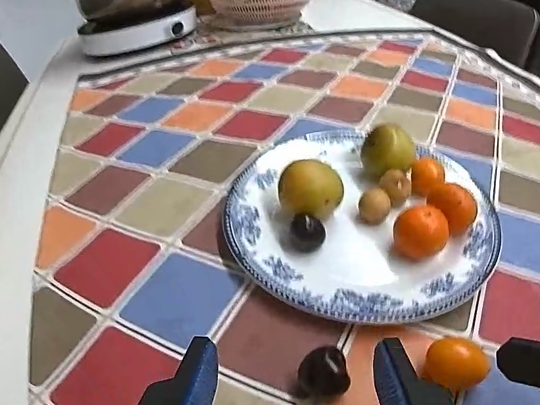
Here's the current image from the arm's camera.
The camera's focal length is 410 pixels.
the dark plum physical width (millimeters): 28
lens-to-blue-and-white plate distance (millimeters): 244
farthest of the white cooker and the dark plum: white cooker
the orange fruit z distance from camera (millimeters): 199
